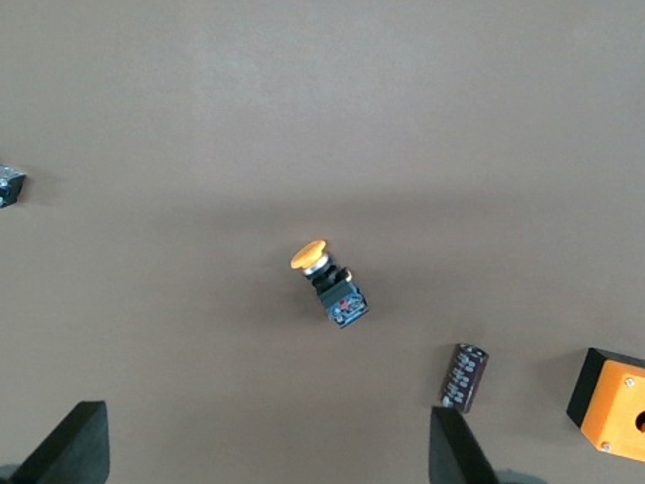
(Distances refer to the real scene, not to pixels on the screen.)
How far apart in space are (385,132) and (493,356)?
249 millimetres

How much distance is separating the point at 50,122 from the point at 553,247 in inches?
19.45

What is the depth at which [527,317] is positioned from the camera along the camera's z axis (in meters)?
0.551

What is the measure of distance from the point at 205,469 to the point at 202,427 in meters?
0.047

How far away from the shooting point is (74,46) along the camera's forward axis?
490 millimetres

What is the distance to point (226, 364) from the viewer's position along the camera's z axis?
555 millimetres

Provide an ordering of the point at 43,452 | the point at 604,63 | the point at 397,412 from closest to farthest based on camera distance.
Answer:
the point at 43,452
the point at 604,63
the point at 397,412

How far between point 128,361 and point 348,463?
25.0cm

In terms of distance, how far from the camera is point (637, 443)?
1.681 feet

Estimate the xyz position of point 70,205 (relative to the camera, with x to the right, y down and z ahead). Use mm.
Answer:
(-242, -36, 519)

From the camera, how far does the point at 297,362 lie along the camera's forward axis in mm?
556

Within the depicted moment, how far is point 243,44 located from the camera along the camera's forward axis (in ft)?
1.615

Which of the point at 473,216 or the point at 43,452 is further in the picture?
the point at 473,216

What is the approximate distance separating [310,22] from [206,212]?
0.659 feet

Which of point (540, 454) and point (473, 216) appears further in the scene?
point (540, 454)

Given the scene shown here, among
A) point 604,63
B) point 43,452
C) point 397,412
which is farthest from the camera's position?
point 397,412

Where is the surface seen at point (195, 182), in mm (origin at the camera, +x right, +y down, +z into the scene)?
(-121, -57, 517)

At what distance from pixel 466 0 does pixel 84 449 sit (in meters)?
0.482

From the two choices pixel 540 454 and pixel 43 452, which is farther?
pixel 540 454

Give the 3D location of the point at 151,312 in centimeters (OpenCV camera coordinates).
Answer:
(-16.9, 7.0, 54.3)

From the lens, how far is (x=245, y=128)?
1.666ft

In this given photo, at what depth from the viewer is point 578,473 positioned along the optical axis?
587 mm

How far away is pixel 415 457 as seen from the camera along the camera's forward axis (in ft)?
1.904
